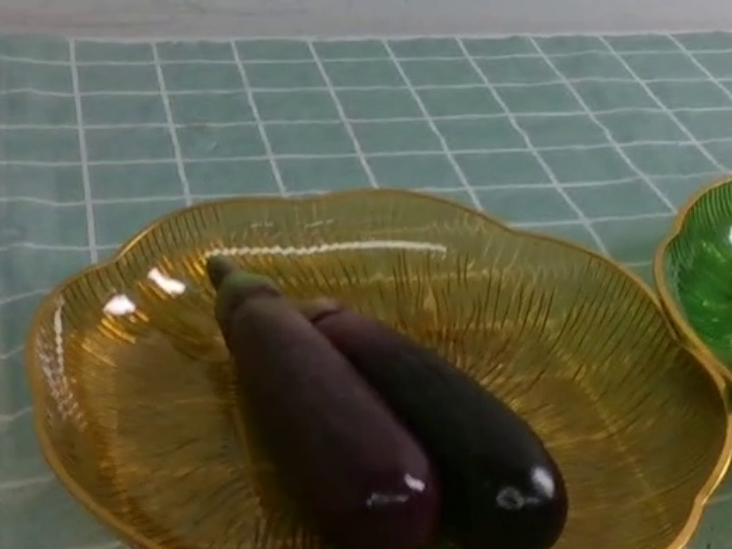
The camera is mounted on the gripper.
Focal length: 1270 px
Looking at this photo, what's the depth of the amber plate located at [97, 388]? Close to 45.9 centimeters.
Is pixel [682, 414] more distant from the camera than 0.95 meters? no
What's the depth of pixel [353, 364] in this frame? Estimated at 45.4 centimeters.
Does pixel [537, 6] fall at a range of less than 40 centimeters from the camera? no
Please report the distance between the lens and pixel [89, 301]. Pixel [89, 301] sits about 46.9 centimeters away.
